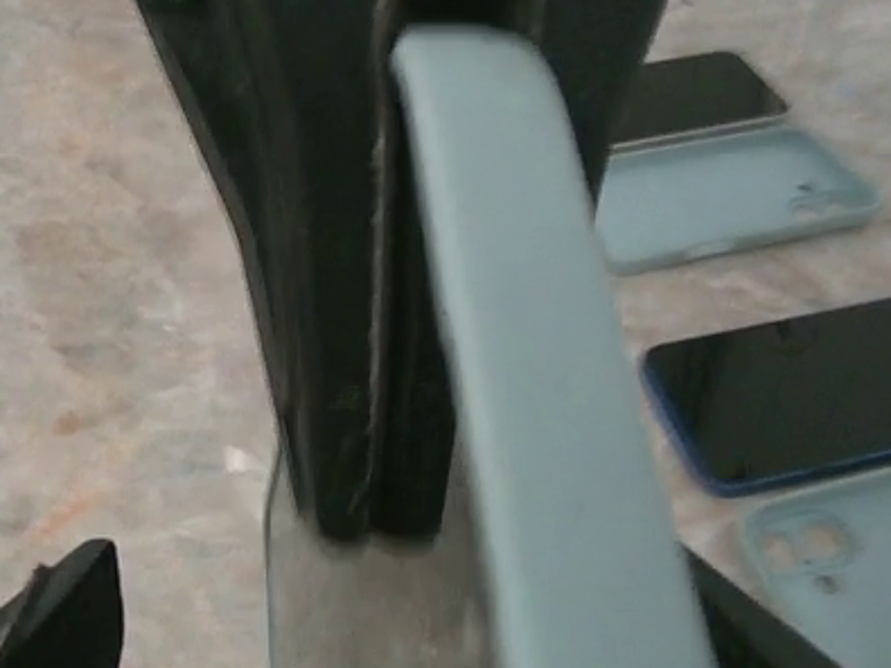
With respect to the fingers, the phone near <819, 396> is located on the right.
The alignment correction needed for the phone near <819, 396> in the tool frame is 17.9 cm to the right and 12.9 cm down.
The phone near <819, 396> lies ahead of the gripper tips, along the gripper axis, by 22.4 cm.
